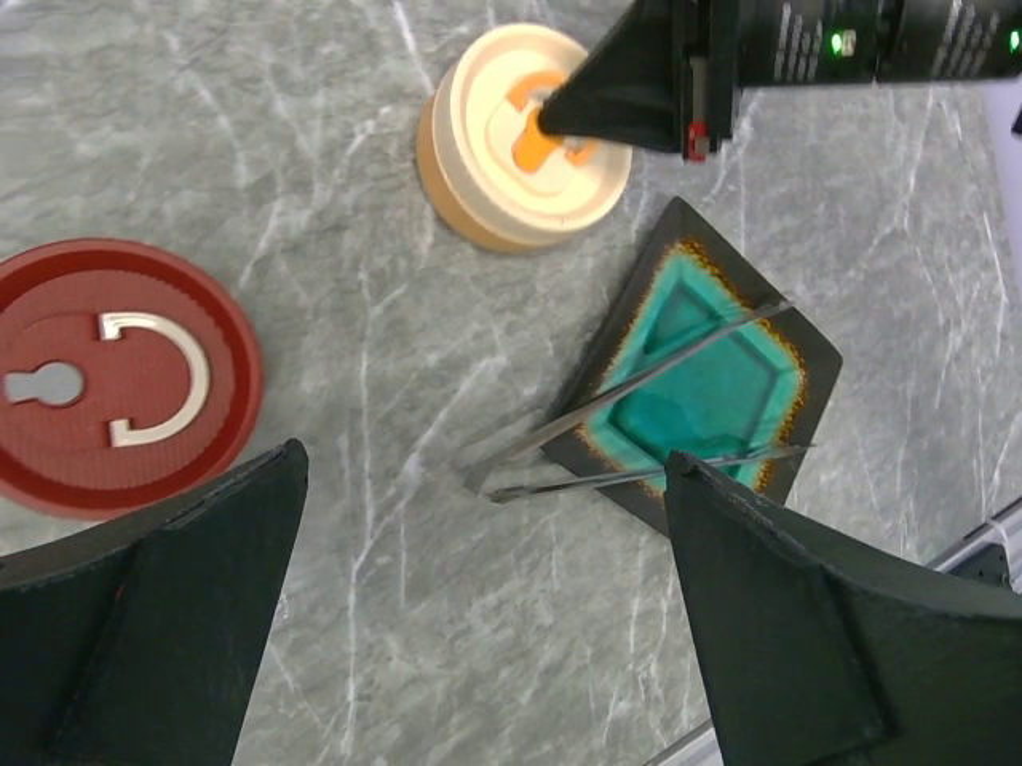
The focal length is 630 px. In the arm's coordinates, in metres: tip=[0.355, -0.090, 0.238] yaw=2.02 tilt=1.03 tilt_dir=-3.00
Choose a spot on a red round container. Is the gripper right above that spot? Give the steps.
Red round container: at (120, 375)
Spot straight below the gripper: (321, 442)
Error right in the picture ≈ -0.093 m
Error up in the picture ≈ 0.029 m
Picture right, in the arm's axes = (cos(yaw), sin(yaw)) = (cos(2.02), sin(2.02)) = (-0.434, 0.901)
Picture up, in the arm's axes = (-sin(yaw), cos(yaw)) = (-0.901, -0.434)
Move = error right × picture right + error up × picture up = -0.093 × (-0.434, 0.901) + 0.029 × (-0.901, -0.434) = (0.014, -0.096) m
Goal = tip + move = (0.355, -0.090) + (0.014, -0.096) = (0.369, -0.186) m
Distance to move = √(0.014² + (-0.096)²) = 0.097 m
Lined up (within 0.02 m)? 0.097 ≥ 0.02, so no
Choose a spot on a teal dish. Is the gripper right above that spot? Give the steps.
Teal dish: at (685, 217)
Spot straight below the gripper: (321, 442)
Error right in the picture ≈ 0.240 m
Error up in the picture ≈ 0.159 m
Picture right, in the arm's axes = (cos(yaw), sin(yaw)) = (cos(2.02), sin(2.02)) = (-0.434, 0.901)
Picture up, in the arm's axes = (-sin(yaw), cos(yaw)) = (-0.901, -0.434)
Move = error right × picture right + error up × picture up = 0.240 × (-0.434, 0.901) + 0.159 × (-0.901, -0.434) = (-0.247, 0.147) m
Goal = tip + move = (0.355, -0.090) + (-0.247, 0.147) = (0.108, 0.057) m
Distance to move = √((-0.247)² + 0.147²) = 0.287 m
Lined up (within 0.02 m)? 0.287 ≥ 0.02, so no
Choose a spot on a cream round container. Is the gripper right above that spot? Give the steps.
Cream round container: at (519, 144)
Spot straight below the gripper: (321, 442)
Error right in the picture ≈ 0.086 m
Error up in the picture ≈ 0.160 m
Picture right, in the arm's axes = (cos(yaw), sin(yaw)) = (cos(2.02), sin(2.02)) = (-0.434, 0.901)
Picture up, in the arm's axes = (-sin(yaw), cos(yaw)) = (-0.901, -0.434)
Move = error right × picture right + error up × picture up = 0.086 × (-0.434, 0.901) + 0.160 × (-0.901, -0.434) = (-0.181, 0.008) m
Goal = tip + move = (0.355, -0.090) + (-0.181, 0.008) = (0.174, -0.082) m
Distance to move = √((-0.181)² + 0.008²) = 0.181 m
Lined up (within 0.02 m)? 0.181 ≥ 0.02, so no
